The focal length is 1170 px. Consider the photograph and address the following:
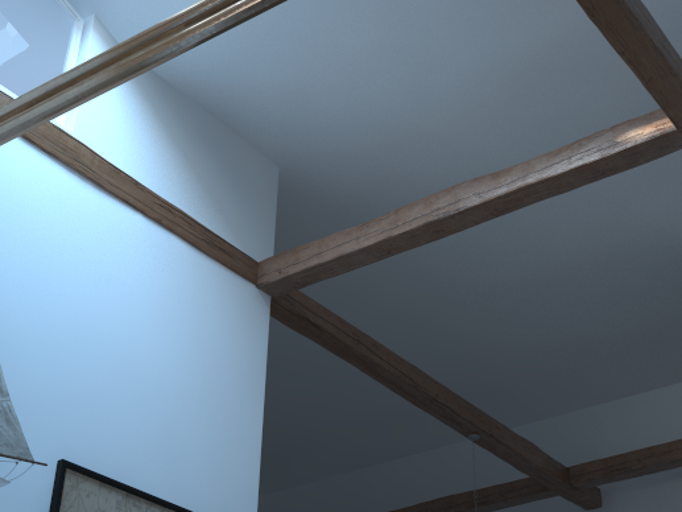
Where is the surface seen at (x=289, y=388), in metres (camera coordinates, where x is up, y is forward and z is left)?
(-0.91, 8.08, 0.35)

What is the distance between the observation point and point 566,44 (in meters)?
5.07

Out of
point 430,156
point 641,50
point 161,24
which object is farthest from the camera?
point 430,156

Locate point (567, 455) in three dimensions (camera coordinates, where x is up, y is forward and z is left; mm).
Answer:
(-1415, 8209, -1607)

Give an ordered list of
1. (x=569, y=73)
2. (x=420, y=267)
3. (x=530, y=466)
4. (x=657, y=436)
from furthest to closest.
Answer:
1. (x=657, y=436)
2. (x=530, y=466)
3. (x=420, y=267)
4. (x=569, y=73)

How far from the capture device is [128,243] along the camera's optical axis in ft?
15.8

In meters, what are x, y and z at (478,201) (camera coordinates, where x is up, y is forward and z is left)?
(0.23, 4.82, -0.57)

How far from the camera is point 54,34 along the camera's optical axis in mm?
4947

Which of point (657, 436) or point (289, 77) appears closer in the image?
point (289, 77)

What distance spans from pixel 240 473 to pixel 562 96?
2.23 m

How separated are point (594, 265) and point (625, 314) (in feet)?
2.12

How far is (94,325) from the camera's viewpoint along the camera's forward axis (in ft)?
14.8

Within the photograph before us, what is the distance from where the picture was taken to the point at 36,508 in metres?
4.04

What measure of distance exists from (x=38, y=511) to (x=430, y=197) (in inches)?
79.6

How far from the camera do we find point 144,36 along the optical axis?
12.0 feet

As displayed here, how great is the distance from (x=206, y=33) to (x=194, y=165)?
6.15ft

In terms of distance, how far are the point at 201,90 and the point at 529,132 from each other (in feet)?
5.15

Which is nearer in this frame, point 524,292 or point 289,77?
point 289,77

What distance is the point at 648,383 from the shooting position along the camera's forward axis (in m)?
7.93

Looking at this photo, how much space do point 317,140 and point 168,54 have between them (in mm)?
2165

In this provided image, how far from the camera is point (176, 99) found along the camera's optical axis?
5.38 meters

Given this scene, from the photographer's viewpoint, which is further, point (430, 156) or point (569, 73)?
point (430, 156)

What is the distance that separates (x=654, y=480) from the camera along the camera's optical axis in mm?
7712
